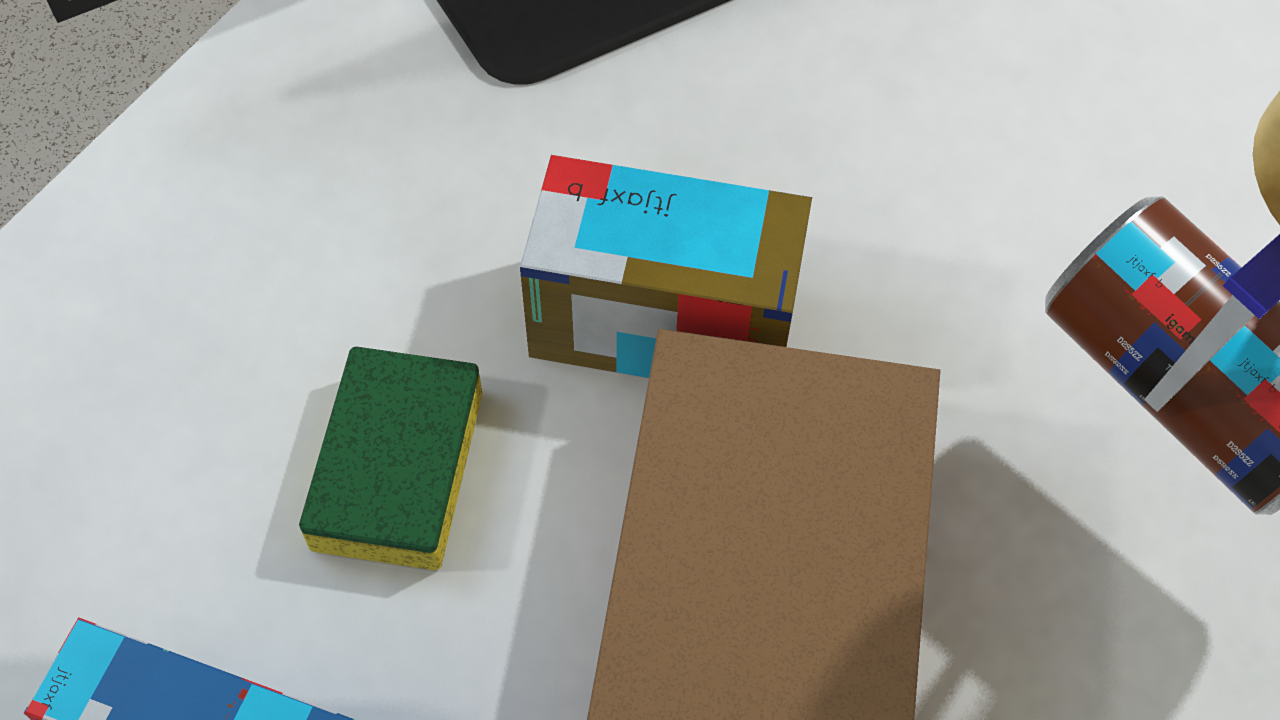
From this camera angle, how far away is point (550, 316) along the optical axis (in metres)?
0.719

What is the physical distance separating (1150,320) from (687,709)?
0.233 meters

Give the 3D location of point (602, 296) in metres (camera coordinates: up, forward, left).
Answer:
(0.028, 0.695, 0.017)

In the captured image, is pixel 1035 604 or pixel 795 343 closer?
pixel 1035 604

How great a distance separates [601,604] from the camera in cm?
69.4

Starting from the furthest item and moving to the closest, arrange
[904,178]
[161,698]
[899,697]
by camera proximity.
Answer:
[904,178]
[899,697]
[161,698]

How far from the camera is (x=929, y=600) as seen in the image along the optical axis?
2.285 ft

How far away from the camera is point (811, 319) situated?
2.524ft

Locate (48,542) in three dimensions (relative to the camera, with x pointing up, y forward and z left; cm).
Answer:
(-8.3, 70.6, 26.8)

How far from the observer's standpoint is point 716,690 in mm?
604

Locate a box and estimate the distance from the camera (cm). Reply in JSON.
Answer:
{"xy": [655, 263], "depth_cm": 68.8}

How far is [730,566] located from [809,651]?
47 mm

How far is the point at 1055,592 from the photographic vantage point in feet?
2.294

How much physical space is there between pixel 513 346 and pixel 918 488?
0.218 meters

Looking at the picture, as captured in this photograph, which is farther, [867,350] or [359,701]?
[867,350]

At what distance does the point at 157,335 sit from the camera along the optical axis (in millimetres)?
761

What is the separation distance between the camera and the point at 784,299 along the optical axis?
26.74 inches

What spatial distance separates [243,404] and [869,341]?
0.996 feet
